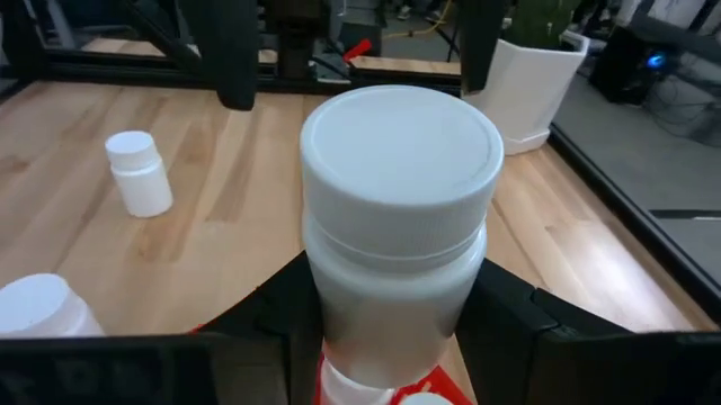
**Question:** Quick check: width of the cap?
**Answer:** It's about 3.1 cm across.

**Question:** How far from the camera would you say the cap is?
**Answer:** That's 5.6 cm.

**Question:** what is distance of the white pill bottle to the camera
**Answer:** About 5.3 cm.

